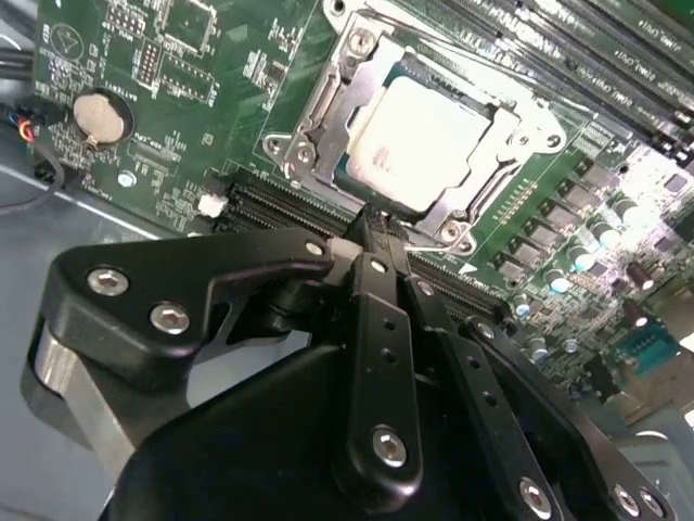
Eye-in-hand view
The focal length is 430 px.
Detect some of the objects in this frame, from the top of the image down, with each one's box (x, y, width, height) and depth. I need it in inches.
1. green motherboard: [34, 0, 660, 381]; 7.2 in
2. black RAM slot: [436, 0, 250, 141]; 5.9 in
3. black RAM slot: [436, 0, 237, 142]; 6.0 in
4. black RAM slot: [524, 0, 170, 112]; 5.6 in
5. black RAM slot: [563, 0, 131, 81]; 5.6 in
6. black RAM slot: [588, 0, 106, 77]; 5.5 in
7. black RAM slot: [214, 179, 289, 142]; 7.3 in
8. silver capacitor: [613, 198, 45, 30]; 6.7 in
9. silver capacitor: [590, 221, 31, 29]; 6.9 in
10. silver capacitor: [567, 244, 29, 28]; 7.2 in
11. silver capacitor: [544, 268, 27, 26]; 7.5 in
12. silver capacitor: [512, 293, 19, 25]; 7.9 in
13. silver capacitor: [527, 336, 23, 27]; 8.4 in
14. silver capacitor: [564, 339, 16, 15]; 8.6 in

